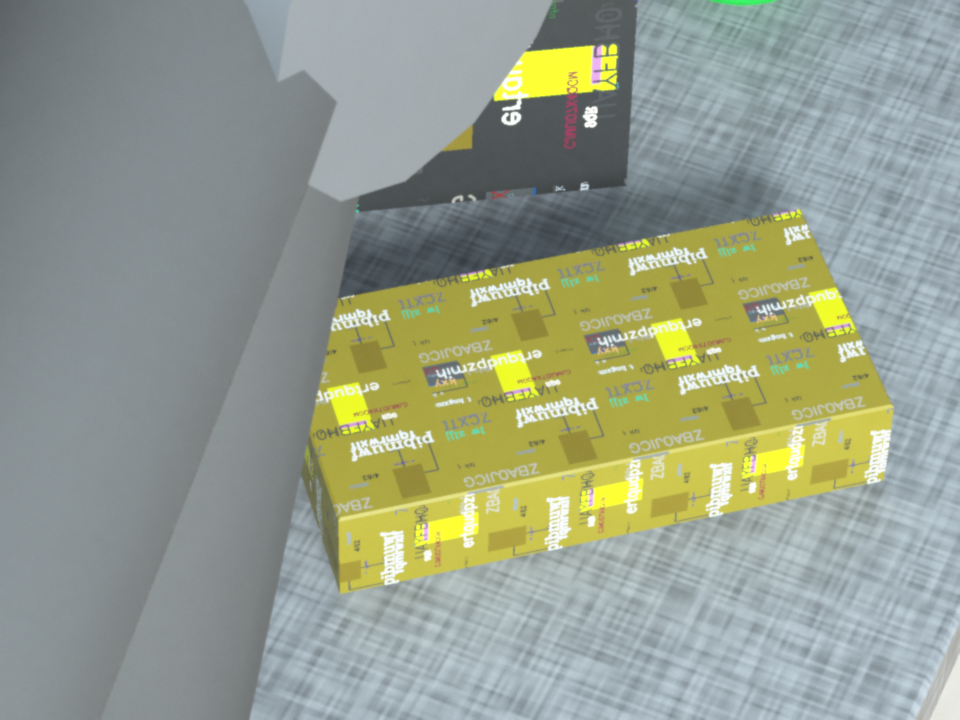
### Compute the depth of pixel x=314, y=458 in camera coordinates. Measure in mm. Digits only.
1128

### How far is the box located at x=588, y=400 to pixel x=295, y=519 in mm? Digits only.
98

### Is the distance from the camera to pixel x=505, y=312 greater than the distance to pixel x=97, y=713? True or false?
true

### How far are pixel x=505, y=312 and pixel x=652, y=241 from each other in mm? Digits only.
56

